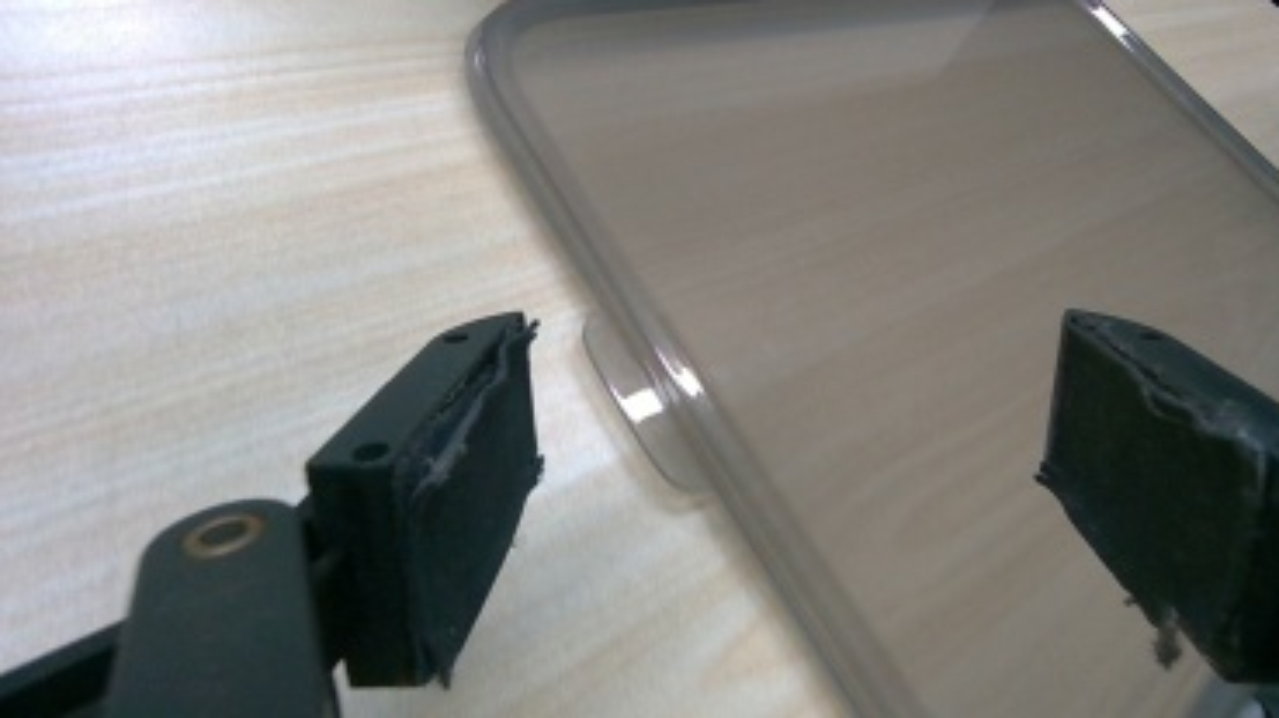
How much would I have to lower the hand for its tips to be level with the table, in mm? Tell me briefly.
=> To bring its tips level with the table, the hand must descend 50 millimeters.
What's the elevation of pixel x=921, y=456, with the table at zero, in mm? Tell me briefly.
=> Pixel x=921, y=456 is 0 millimeters above the table.
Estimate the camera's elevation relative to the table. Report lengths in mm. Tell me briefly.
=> The camera is 136 millimeters above the table.
